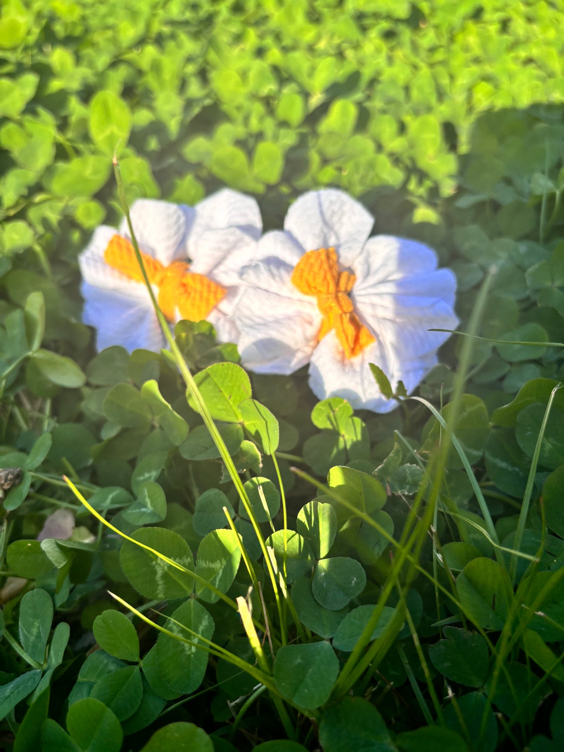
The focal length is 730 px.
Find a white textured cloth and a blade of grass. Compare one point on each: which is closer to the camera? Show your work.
White textured cloth: at (373, 295), depth ≈ 25.2 cm
Blade of grass: at (199, 399), depth ≈ 19.9 cm
Depths: 19.9 < 25.2
Closer to the camera: blade of grass
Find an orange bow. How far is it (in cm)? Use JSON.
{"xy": [167, 281], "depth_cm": 26.1}
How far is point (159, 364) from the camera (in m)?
0.251
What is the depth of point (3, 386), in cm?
26.2
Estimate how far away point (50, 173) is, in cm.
32.1
